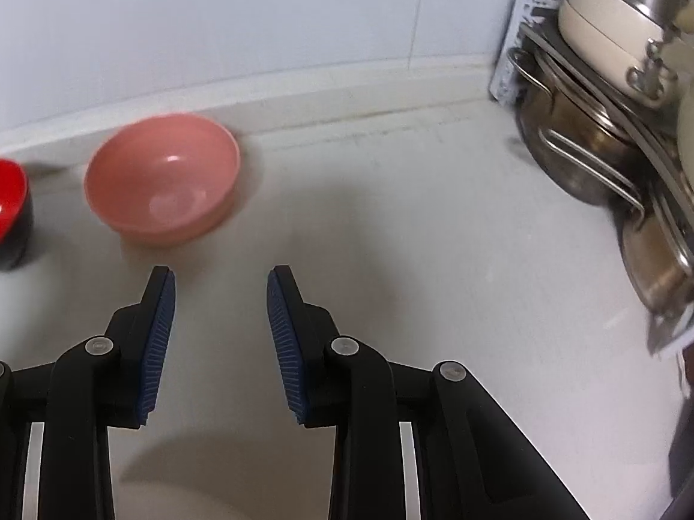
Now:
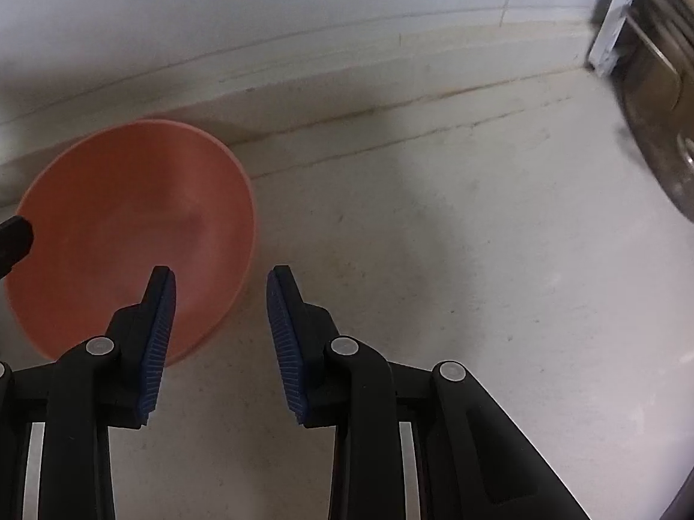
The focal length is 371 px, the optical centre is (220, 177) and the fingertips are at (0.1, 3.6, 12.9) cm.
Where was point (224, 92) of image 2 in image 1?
[219, 102]
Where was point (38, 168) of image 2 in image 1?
[97, 142]
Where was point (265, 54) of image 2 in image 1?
[245, 83]
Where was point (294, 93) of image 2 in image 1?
[263, 107]
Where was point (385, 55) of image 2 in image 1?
[323, 87]
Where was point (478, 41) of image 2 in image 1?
[390, 79]
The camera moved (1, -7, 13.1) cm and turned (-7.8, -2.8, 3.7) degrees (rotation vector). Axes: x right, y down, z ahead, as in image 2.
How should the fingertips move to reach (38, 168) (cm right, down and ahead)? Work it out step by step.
In image 1: (97, 142)
Lens distortion: too large to triangulate
Depth ≈ 23.3 cm
Right of the camera ≈ -12.5 cm
Down from the camera ≈ -0.6 cm
From the fingertips = (right, down, depth) − fingertips = (-12.5, -0.6, 23.3) − (0.1, 3.6, 12.9) = (-12.6, -4.2, 10.4) cm
Would closing now pinch that exact spot? no
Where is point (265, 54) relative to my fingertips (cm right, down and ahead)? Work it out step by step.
In image 1: (245, 83)
Lens distortion: small
Corrected for the turn = (245, 83) rotated by (7.8, 2.8, -3.7) degrees = (257, 24)
Disparity in y = 24 − 54 = -30 px
Pixels from centre = 24 − 177 = -153 px
Depth = (focal length × move down − pixels from centre × move ahead) ÷ disparity = (371 × (-7) − (-153) × 13.1) ÷ (-30) = (-2597 − (-2004.3)) ÷ (-30) = -592.7 ÷ (-30) = 19.8 cm
Right of the camera ≈ 2.5 cm
Down from the camera ≈ -6.8 cm
From the fingertips = (right, down, depth) − fingertips = (2.5, -6.8, 19.8) − (0.1, 3.6, 12.9) = (2.4, -10.4, 6.9) cm
Would closing now pinch that exact spot? no
